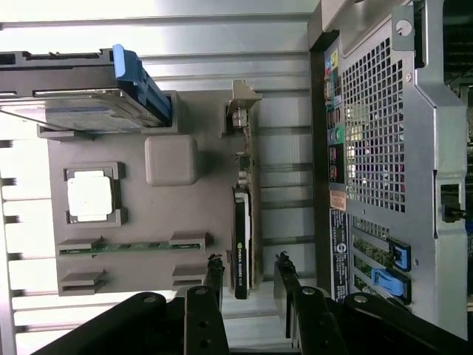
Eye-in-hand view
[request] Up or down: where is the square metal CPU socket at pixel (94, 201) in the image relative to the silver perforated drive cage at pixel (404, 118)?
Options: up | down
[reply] down
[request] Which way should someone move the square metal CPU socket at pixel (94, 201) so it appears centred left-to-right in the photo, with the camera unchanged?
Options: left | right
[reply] right
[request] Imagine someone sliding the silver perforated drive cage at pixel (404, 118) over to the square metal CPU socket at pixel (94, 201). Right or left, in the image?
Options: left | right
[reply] left
